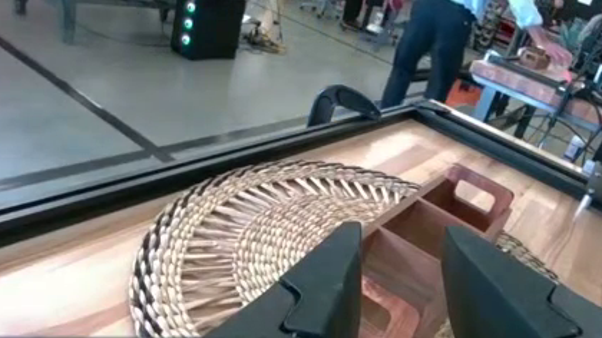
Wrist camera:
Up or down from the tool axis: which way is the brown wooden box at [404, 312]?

down

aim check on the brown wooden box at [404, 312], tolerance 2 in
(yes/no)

no

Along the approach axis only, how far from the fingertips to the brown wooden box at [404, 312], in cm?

approximately 13.2 cm

